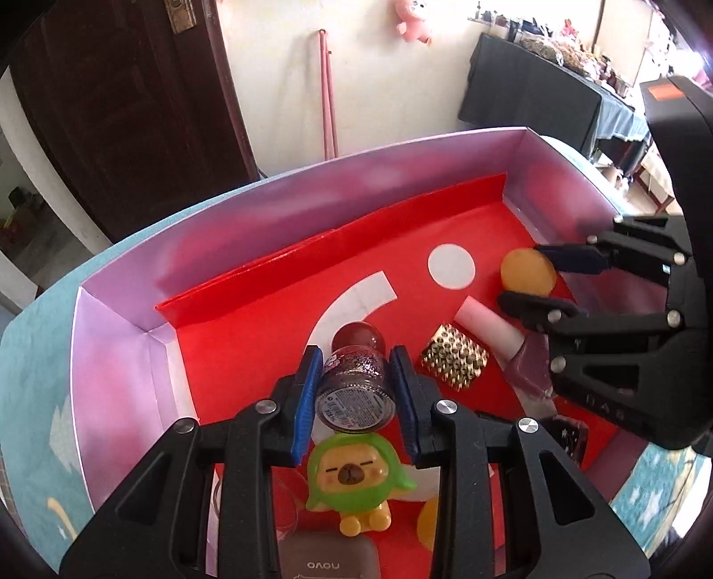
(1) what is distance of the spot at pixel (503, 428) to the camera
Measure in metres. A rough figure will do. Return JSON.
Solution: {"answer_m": 0.07}
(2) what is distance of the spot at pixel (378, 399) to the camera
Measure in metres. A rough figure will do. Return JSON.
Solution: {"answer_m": 0.09}
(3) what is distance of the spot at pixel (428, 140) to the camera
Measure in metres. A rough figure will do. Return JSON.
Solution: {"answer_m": 0.13}
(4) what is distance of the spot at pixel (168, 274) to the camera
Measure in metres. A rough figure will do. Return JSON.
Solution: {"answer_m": 0.12}
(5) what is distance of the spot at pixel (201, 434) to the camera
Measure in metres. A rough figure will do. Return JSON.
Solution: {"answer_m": 0.06}
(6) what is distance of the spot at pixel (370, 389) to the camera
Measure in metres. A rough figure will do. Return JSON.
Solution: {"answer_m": 0.09}
